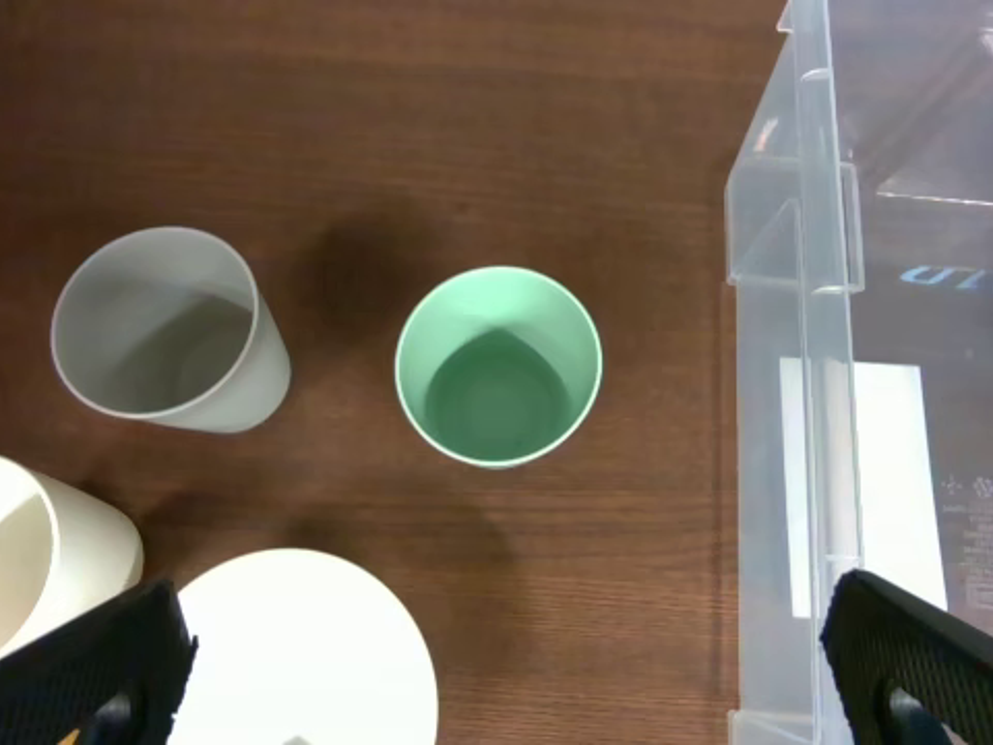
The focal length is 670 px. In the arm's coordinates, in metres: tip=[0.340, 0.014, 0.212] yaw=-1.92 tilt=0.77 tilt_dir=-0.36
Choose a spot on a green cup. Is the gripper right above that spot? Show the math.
Green cup: at (497, 365)
Going straight down, the gripper lands at: (503, 596)
Error right in the image: about -0.005 m
Error up in the image: about 0.108 m
Image right, in the arm's axes = (cos(yaw), sin(yaw)) = (cos(-1.92), sin(-1.92)) = (-0.342, -0.940)
Image up, in the arm's axes = (-sin(yaw), cos(yaw)) = (0.940, -0.342)
Move = error right * image right + error up * image up = -0.005 * (-0.342, -0.940) + 0.108 * (0.940, -0.342) = (0.103, -0.032) m
New position = tip + move = (0.340, 0.014) + (0.103, -0.032) = (0.443, -0.018) m
Length of the move = sqrt(0.103^2 + (-0.032)^2) = 0.108 m
Lined up (within 0.02 m)? 0.108 >= 0.02, so no
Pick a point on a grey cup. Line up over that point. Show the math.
Grey cup: at (170, 354)
Going straight down, the gripper lands at: (503, 596)
Error right in the image: about -0.161 m
Error up in the image: about 0.106 m
Image right, in the arm's axes = (cos(yaw), sin(yaw)) = (cos(-1.92), sin(-1.92)) = (-0.342, -0.940)
Image up, in the arm's axes = (-sin(yaw), cos(yaw)) = (0.940, -0.342)
Move = error right * image right + error up * image up = -0.161 * (-0.342, -0.940) + 0.106 * (0.940, -0.342) = (0.155, 0.115) m
New position = tip + move = (0.340, 0.014) + (0.155, 0.115) = (0.495, 0.129) m
Length of the move = sqrt(0.155^2 + 0.115^2) = 0.193 m
Already lined up (within 0.02 m)? 0.193 >= 0.02, so no
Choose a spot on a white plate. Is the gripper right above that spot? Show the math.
White plate: at (313, 673)
Going straight down, the gripper lands at: (503, 596)
Error right in the image: about -0.083 m
Error up in the image: about -0.033 m
Image right, in the arm's axes = (cos(yaw), sin(yaw)) = (cos(-1.92), sin(-1.92)) = (-0.342, -0.940)
Image up, in the arm's axes = (-sin(yaw), cos(yaw)) = (0.940, -0.342)
Move = error right * image right + error up * image up = -0.083 * (-0.342, -0.940) + (-0.033) * (0.940, -0.342) = (-0.003, 0.089) m
New position = tip + move = (0.340, 0.014) + (-0.003, 0.089) = (0.337, 0.103) m
Length of the move = sqrt((-0.003)^2 + 0.089^2) = 0.089 m
Lined up (within 0.02 m)? 0.089 >= 0.02, so no
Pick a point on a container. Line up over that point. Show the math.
Container: at (952, 189)
Going straight down, the gripper lands at: (503, 596)
Error right in the image: about 0.242 m
Error up in the image: about 0.214 m
Image right, in the arm's axes = (cos(yaw), sin(yaw)) = (cos(-1.92), sin(-1.92)) = (-0.342, -0.940)
Image up, in the arm's axes = (-sin(yaw), cos(yaw)) = (0.940, -0.342)
Move = error right * image right + error up * image up = 0.242 * (-0.342, -0.940) + 0.214 * (0.940, -0.342) = (0.118, -0.301) m
New position = tip + move = (0.340, 0.014) + (0.118, -0.301) = (0.458, -0.287) m
Length of the move = sqrt(0.118^2 + (-0.301)^2) = 0.323 m
Already lined up (within 0.02 m)? 0.323 >= 0.02, so no
